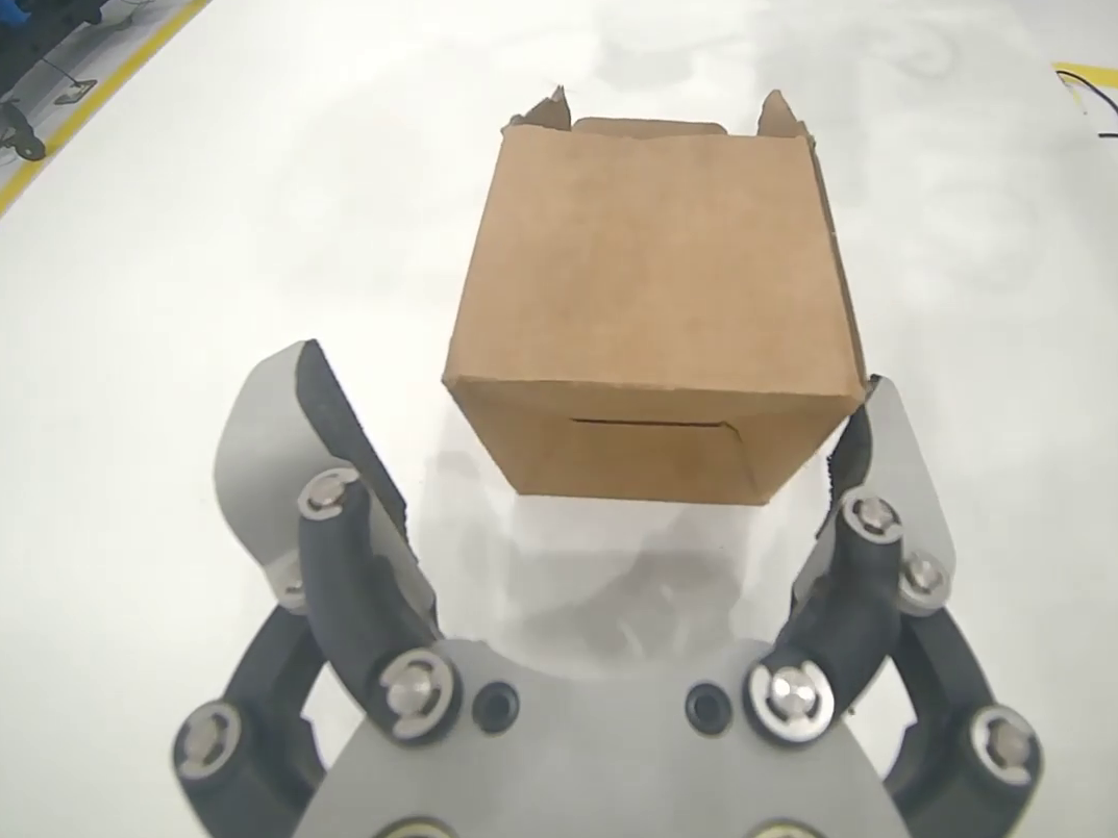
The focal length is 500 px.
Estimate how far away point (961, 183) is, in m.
0.239
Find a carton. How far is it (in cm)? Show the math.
Pixel: (652, 287)
Opposite edges: (458, 311), (849, 296)
Size in the image = √((849 − 458)² + (311 − 296)²) = 391 px
Real size ≈ 8.6 cm
Depth = focal length × real size ÷ size in the image = 500 × 8.6 ÷ 391 = 11.0 cm
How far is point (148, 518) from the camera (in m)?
0.163
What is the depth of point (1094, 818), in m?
0.113
